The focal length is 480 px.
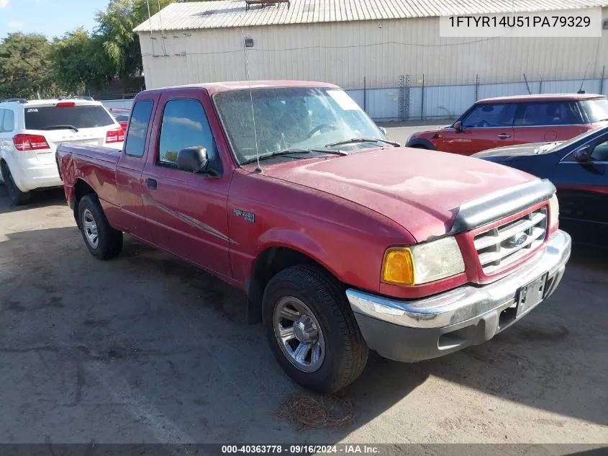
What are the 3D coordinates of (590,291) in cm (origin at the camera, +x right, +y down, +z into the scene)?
(268, 59, 447)

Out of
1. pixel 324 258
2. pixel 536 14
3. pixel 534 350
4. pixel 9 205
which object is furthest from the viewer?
pixel 536 14

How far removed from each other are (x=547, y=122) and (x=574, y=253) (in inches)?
134

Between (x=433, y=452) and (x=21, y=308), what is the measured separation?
13.2ft

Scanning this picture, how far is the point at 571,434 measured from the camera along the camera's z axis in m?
2.69

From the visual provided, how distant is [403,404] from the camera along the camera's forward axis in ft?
9.93

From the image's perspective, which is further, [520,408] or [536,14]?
[536,14]

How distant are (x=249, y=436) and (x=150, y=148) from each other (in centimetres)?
269

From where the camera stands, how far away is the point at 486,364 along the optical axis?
11.1 ft

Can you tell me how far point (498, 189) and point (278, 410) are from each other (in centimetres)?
197

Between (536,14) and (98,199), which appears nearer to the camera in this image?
(98,199)

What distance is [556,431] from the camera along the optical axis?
2709mm

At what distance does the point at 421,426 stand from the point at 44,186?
26.2ft

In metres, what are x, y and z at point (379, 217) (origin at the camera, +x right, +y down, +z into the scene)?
(0.41, -0.05, 2.57)

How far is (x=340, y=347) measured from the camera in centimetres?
277

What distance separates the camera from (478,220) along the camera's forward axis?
2.63m

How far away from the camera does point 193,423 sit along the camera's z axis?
2.92 metres

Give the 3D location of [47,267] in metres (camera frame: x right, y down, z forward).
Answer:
(-3.08, 0.47, 5.72)

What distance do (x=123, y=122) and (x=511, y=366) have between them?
11.3 meters

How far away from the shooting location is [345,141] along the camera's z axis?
3992 millimetres

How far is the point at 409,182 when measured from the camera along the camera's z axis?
303cm

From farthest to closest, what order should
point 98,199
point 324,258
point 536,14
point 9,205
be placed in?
point 536,14, point 9,205, point 98,199, point 324,258

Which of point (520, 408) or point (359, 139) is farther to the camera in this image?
point (359, 139)
